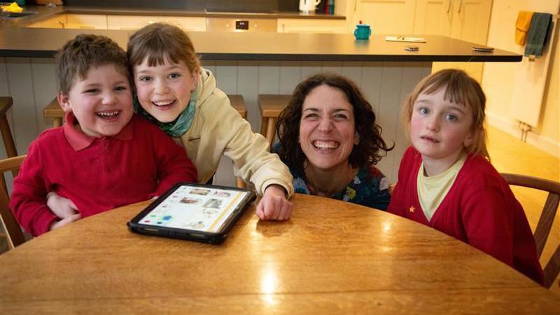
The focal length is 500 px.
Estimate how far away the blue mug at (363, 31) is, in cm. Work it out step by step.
Edges: (353, 32), (371, 32)
Actual size ≈ 11.9 cm
Apparent size = 371 − 353 = 18 px
Distance = focal length × actual size / apparent size = 500 × 11.9 / 18 = 330.6 cm
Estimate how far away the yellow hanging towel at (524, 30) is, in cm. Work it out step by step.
Edges: (526, 11), (517, 44)
Actual size ≈ 29.9 cm
Apparent size = √((526 − 517)² + (44 − 11)²) = 34 px
Distance = focal length × actual size / apparent size = 500 × 29.9 / 34 = 439.7 cm
